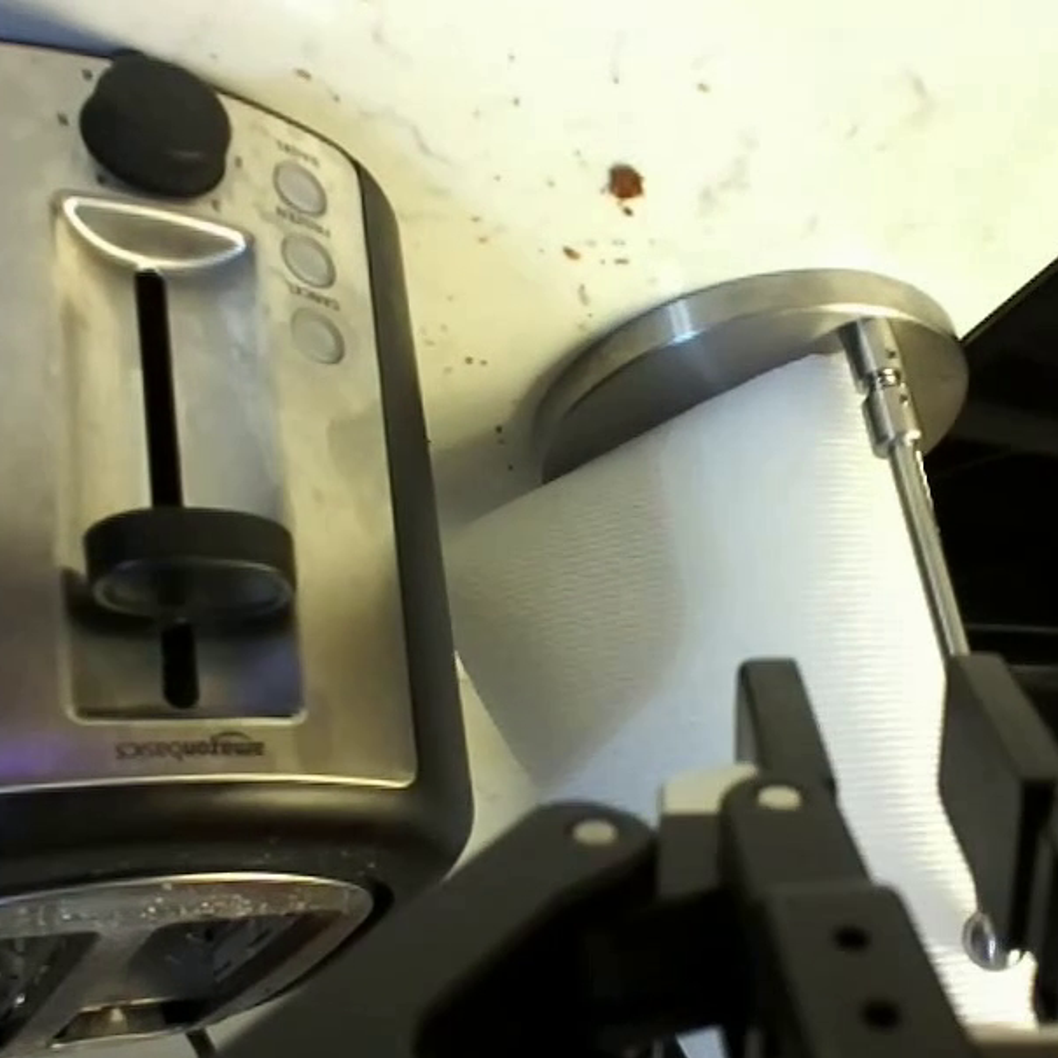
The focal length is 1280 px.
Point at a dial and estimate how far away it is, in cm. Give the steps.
Position in the image: (156, 126)
Edges: (137, 189), (178, 68)
Span in pixels = √((178 - 137)² + (189 - 68)²) = 128 px
Real span ≈ 2.7 cm
Distance = focal length · real span / span in pixels = 1280 · 2.7 / 128 = 27.0 cm
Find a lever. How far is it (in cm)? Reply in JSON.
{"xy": [191, 563], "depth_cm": 21.9}
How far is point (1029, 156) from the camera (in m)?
0.39
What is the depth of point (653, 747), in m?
0.42
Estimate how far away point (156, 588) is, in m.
0.22
